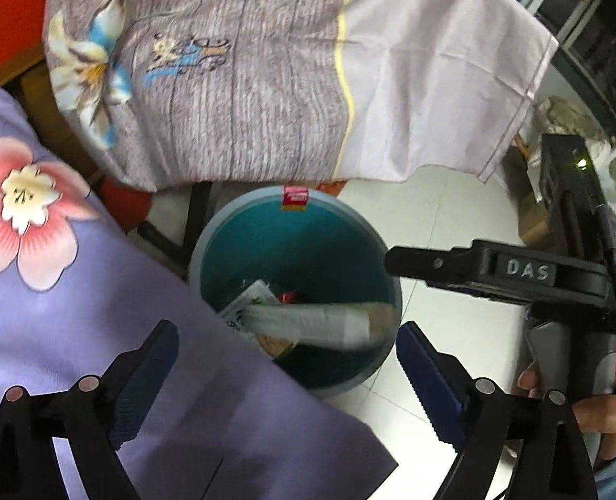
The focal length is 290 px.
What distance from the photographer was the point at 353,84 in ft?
1.30

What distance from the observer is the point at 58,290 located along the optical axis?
0.481 feet

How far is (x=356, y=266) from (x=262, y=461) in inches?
10.80

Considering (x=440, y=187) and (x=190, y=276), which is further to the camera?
(x=440, y=187)

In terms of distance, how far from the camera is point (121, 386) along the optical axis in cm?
6.5

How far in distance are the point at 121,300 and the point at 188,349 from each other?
56 millimetres

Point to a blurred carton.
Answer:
[313,323]

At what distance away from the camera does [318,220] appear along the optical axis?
37.5 cm

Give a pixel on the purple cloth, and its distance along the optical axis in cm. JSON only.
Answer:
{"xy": [55, 318], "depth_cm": 14.0}

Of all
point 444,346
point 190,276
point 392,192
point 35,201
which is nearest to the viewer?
point 35,201

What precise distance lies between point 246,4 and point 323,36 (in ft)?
0.47

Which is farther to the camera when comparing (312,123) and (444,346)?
(444,346)

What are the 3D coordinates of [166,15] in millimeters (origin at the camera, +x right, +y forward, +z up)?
(-215, 312, 374)

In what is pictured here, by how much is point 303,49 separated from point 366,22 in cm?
11.7

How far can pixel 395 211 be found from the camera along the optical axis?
1.02 metres

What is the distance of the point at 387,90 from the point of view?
43.1cm

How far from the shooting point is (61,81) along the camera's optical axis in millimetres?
259

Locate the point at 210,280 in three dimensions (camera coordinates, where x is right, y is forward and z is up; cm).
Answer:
(-10.9, 31.5, -3.4)

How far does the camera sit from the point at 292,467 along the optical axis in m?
0.16
